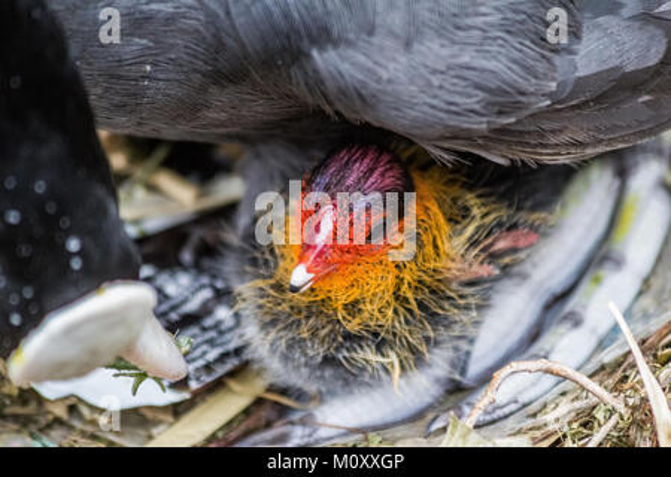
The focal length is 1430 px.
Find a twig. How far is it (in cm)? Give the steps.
Location: (542, 368)
Edges: (488, 386), (619, 400)
Span in pixels = sqrt((619 - 488)^2 + (400 - 386)^2) = 132 px
Physical span ≈ 2.7 cm
Distance = focal length * physical span / span in pixels = 1430 * 2.7 / 132 = 29.3 cm
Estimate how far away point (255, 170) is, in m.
0.371
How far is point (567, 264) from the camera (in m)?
0.357
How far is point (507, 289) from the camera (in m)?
0.351
